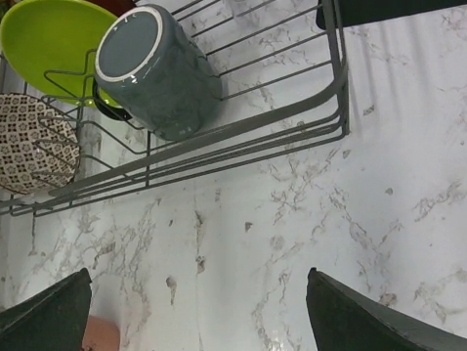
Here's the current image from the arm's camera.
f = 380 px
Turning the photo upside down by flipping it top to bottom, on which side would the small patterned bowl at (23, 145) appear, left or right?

left

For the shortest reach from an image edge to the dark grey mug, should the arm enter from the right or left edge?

left

